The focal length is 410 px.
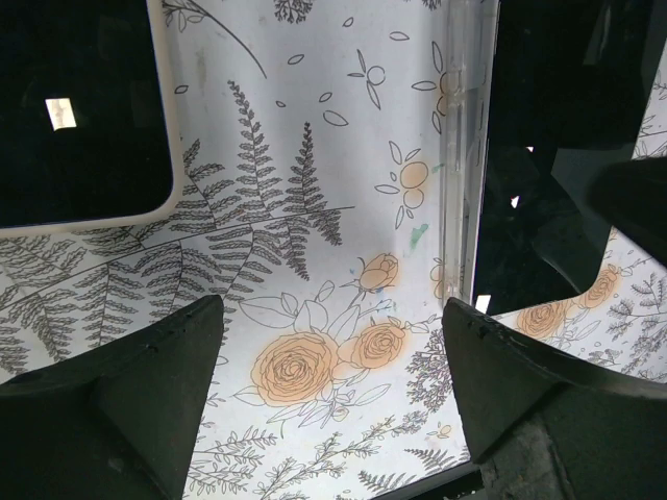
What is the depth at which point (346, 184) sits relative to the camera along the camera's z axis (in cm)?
15.6

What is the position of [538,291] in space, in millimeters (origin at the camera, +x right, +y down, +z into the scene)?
(102, 19, 203)

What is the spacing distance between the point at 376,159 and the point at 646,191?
0.280 feet

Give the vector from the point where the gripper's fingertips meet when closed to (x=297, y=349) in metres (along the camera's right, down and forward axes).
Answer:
(-0.015, 0.023, 0.030)

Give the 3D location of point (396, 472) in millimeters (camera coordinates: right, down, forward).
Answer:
(37, 132, 243)

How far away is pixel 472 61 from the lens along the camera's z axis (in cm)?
15.4

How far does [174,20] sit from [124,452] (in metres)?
0.11

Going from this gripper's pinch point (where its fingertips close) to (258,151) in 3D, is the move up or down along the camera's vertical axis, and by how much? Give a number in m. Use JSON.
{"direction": "up", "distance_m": 0.054}

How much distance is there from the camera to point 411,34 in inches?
5.57

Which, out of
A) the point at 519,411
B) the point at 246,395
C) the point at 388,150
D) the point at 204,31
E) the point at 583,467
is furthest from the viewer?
the point at 246,395

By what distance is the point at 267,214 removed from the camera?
14.9cm

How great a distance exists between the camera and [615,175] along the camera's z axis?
109 mm

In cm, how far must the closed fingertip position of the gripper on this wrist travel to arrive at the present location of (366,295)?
3.5

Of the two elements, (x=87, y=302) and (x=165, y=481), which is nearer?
(x=165, y=481)

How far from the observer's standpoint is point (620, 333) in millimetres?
272

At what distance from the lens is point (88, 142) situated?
0.11m

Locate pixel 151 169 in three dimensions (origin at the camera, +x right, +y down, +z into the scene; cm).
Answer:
(-5.3, -2.4, 11.6)

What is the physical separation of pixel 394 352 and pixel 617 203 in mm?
121

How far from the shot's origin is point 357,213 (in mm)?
162

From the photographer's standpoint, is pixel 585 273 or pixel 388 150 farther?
pixel 585 273

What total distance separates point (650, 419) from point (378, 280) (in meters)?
0.13

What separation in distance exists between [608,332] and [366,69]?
24.1cm

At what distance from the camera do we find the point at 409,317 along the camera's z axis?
0.640 ft

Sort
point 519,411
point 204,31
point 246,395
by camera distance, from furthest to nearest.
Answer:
point 246,395 > point 204,31 > point 519,411

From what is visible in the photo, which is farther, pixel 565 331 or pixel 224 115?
pixel 565 331

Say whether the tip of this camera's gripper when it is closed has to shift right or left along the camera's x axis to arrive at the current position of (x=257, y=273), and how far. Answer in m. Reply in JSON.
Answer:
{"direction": "left", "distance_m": 0.028}

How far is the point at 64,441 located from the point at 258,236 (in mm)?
96
